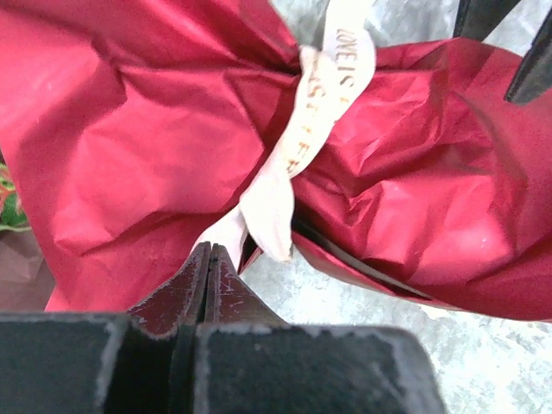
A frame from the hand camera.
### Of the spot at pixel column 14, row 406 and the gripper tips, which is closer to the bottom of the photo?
the spot at pixel column 14, row 406

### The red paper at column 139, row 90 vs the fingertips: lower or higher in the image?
higher

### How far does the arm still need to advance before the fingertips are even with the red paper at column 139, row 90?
roughly 2.1in

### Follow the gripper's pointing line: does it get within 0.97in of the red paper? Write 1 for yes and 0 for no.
0

